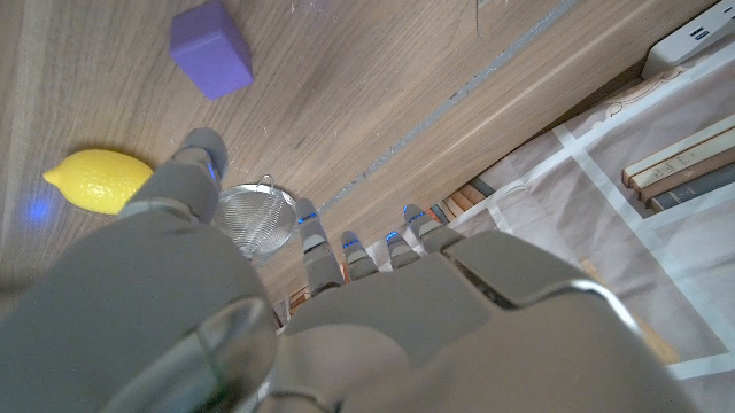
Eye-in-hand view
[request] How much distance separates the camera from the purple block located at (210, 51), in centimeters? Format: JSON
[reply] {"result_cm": 18.1}
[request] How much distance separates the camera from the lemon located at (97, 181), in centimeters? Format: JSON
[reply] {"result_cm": 24.4}
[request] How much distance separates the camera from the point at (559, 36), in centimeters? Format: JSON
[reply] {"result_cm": 31.2}
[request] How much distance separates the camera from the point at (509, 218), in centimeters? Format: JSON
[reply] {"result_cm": 49.2}
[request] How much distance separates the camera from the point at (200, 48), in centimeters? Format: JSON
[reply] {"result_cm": 17.8}
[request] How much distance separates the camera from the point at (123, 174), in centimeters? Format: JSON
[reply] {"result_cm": 25.6}
